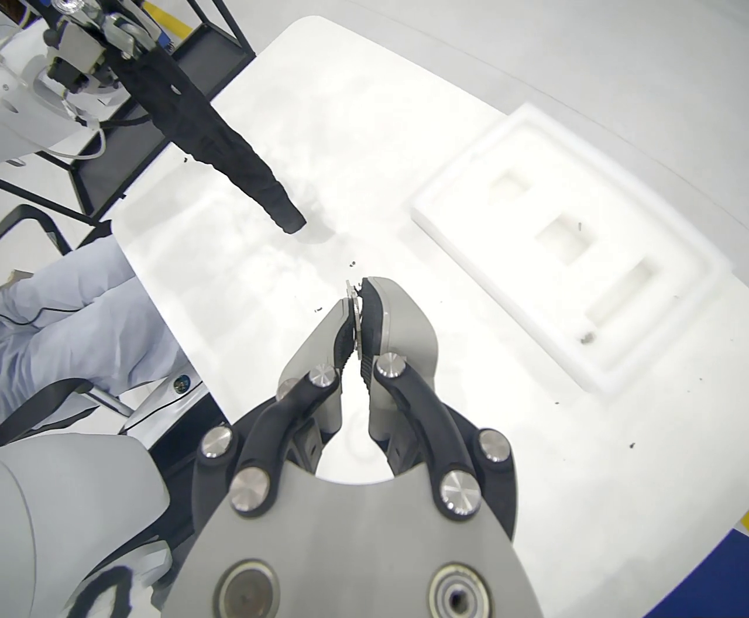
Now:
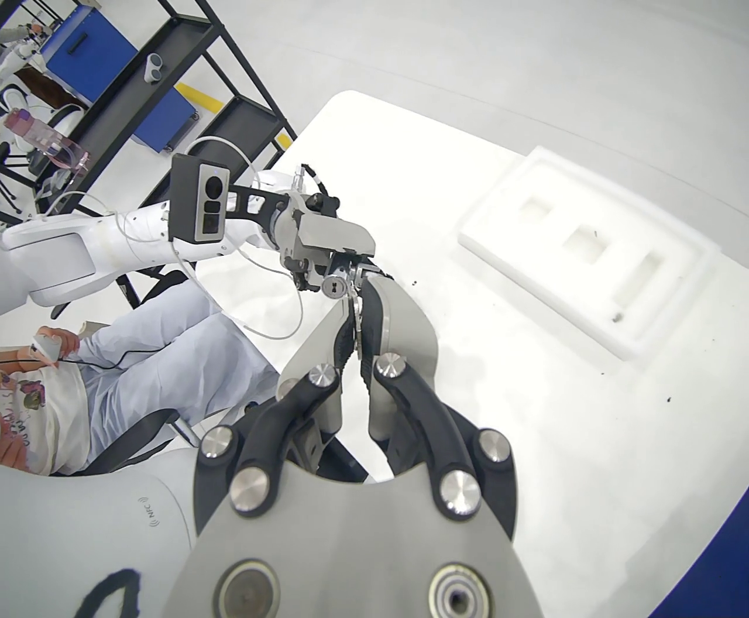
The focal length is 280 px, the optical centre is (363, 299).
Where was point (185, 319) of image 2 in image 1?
[106, 279]
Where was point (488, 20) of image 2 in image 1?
out of view
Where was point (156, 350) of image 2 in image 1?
[74, 310]
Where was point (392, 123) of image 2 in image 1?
[356, 60]
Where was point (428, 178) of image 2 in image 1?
[388, 134]
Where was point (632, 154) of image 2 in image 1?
[640, 145]
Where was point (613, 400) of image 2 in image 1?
[565, 436]
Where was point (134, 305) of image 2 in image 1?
[65, 254]
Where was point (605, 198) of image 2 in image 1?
[599, 182]
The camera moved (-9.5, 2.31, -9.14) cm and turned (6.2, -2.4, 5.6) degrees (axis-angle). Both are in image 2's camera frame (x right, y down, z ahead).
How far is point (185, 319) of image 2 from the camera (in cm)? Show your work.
In image 1: (106, 279)
Lens distortion: too large to triangulate
Estimated depth ≈ 75.2 cm
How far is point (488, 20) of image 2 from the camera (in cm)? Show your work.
In image 1: out of view, so can't triangulate
Estimated depth ≈ 143.4 cm
